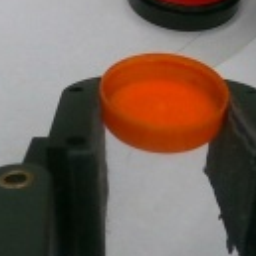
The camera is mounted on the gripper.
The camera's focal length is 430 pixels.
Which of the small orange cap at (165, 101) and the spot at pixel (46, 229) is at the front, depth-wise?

The spot at pixel (46, 229) is closer to the camera.

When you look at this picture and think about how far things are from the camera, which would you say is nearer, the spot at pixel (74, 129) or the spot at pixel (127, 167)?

The spot at pixel (74, 129) is the nearer one.

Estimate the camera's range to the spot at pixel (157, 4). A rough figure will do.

Around 24cm.

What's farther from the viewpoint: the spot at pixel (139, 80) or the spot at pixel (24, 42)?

Looks like the spot at pixel (24, 42).

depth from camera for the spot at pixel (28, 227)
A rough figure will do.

Close to 7cm.

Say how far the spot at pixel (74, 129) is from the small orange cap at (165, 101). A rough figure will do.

Best guess: 3cm.

